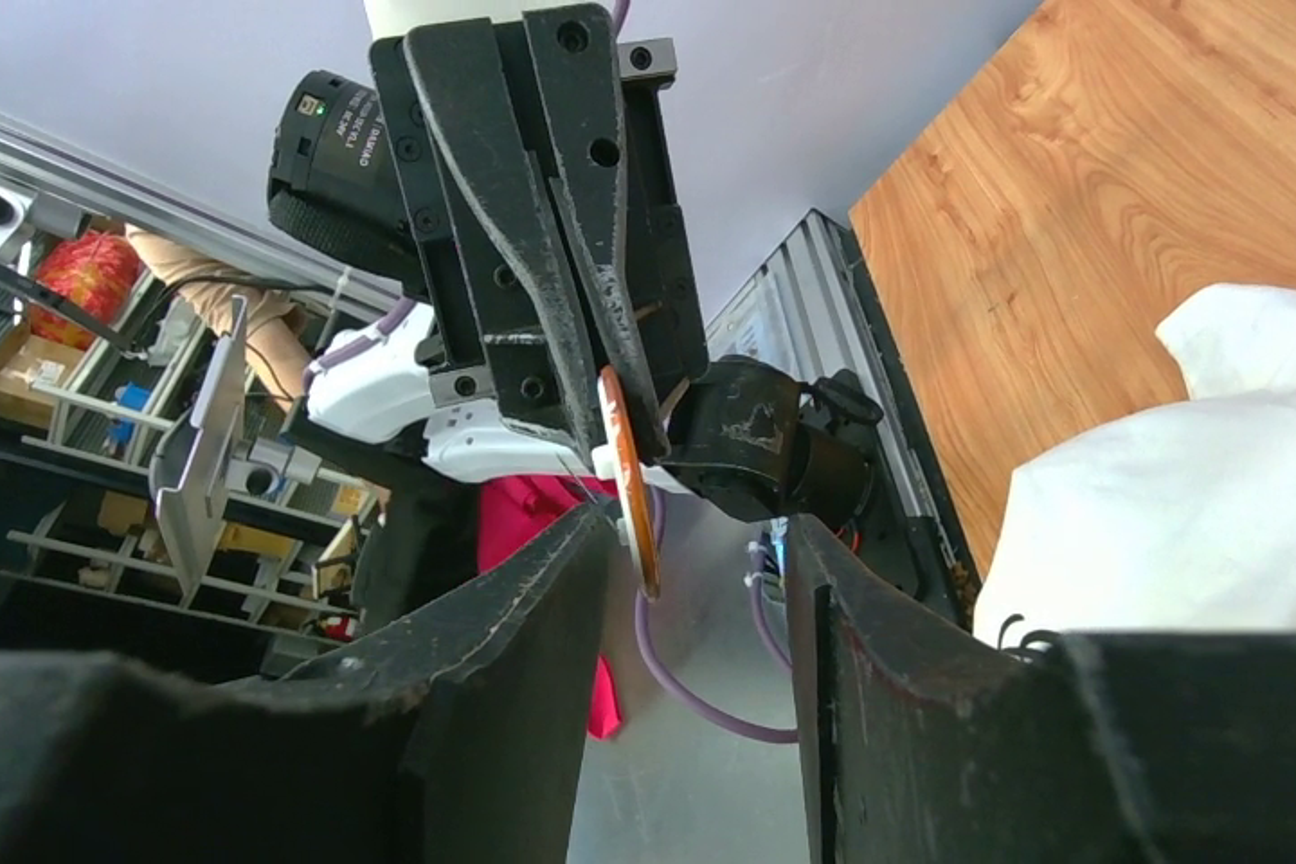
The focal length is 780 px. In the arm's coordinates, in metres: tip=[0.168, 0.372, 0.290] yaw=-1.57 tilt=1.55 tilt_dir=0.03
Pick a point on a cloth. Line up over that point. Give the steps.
Cloth: at (1275, 504)
Where the gripper would land: (1294, 758)
Offset right in the image ≈ 0.048 m (measured parallel to the ground, though from here the point appears left of the landing spot)
Offset up in the image ≈ 0.057 m
Image right, in the arm's axes = (cos(yaw), sin(yaw)) = (cos(-1.57), sin(-1.57)) = (0.001, -1.000)
Image up, in the arm's axes = (-sin(yaw), cos(yaw)) = (1.000, 0.001)
Move = offset right · image right + offset up · image up = 0.048 · (0.001, -1.000) + 0.057 · (1.000, 0.001) = (0.057, -0.048) m
Target = tip + move = (0.168, 0.372) + (0.057, -0.048) = (0.225, 0.324) m
Distance to move = √(0.057² + (-0.048)²) = 0.075 m
Lined up already (within 0.02 m)? 0.075 ≥ 0.02, so no
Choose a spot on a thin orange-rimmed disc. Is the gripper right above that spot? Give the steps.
Thin orange-rimmed disc: at (612, 404)
Where the gripper would land: (1294, 758)
Offset right in the image ≈ 0.008 m (measured parallel to the ground, though from here the point appears left of the landing spot)
Offset up in the image ≈ 0.011 m
Image right, in the arm's axes = (cos(yaw), sin(yaw)) = (cos(-1.57), sin(-1.57)) = (0.001, -1.000)
Image up, in the arm's axes = (-sin(yaw), cos(yaw)) = (1.000, 0.001)
Move = offset right · image right + offset up · image up = 0.008 · (0.001, -1.000) + 0.011 · (1.000, 0.001) = (0.011, -0.008) m
Target = tip + move = (0.168, 0.372) + (0.011, -0.008) = (0.179, 0.364) m
Distance to move = √(0.011² + (-0.008)²) = 0.014 m
Lined up (within 0.02 m)? 0.014 < 0.02, so yes
